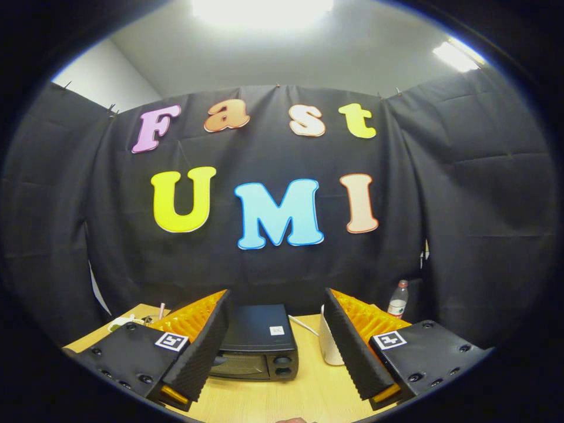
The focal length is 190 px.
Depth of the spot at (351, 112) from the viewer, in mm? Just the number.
755
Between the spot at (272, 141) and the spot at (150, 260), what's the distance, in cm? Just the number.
76.7
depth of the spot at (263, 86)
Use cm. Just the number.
72.3
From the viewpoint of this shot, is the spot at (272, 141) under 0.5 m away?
no
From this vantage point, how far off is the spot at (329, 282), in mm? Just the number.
694
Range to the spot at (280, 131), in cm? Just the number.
71.6
